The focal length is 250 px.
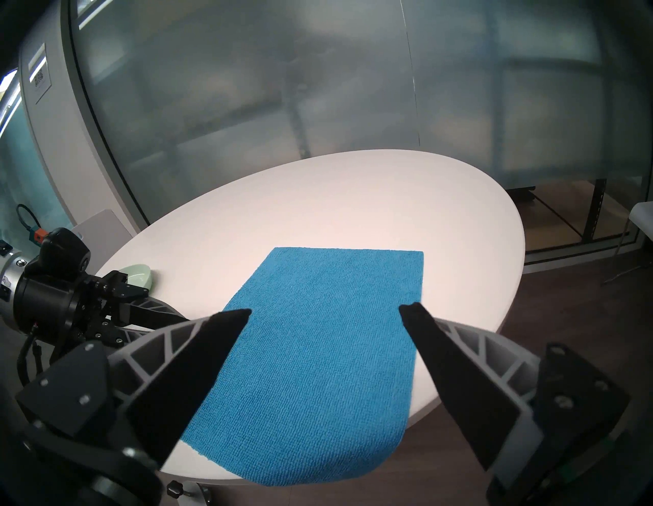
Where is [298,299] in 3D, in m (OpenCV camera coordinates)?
(-0.030, 0.063, 0.297)

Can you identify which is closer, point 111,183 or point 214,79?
point 214,79

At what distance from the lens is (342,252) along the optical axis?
1.170 ft

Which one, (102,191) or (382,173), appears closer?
(382,173)

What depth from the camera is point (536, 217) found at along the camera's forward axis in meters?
1.31

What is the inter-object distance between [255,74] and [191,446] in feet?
3.37

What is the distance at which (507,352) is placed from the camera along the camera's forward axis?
6.7 centimetres

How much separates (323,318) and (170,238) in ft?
1.61

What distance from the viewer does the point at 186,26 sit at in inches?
28.73

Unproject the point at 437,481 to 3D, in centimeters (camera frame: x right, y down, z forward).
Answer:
(33.1, 68.4, 57.7)

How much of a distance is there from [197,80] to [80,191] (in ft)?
2.99

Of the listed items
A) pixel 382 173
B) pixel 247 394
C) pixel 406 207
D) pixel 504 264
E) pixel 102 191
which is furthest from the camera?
pixel 102 191

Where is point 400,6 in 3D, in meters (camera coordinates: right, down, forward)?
(0.244, -0.755, 0.642)

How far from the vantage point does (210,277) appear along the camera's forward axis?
0.38m

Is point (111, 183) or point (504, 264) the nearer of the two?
point (504, 264)

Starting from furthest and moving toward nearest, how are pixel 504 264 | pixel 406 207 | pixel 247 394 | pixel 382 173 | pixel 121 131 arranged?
pixel 121 131 → pixel 382 173 → pixel 406 207 → pixel 504 264 → pixel 247 394

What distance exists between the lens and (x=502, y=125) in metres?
0.80

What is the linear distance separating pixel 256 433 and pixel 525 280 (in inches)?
54.61

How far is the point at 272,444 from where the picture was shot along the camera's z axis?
0.17m

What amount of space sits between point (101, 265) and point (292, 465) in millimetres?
1174

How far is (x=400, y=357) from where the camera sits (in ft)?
0.67

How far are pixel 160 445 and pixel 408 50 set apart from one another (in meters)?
1.01

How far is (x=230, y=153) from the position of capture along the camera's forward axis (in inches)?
39.71
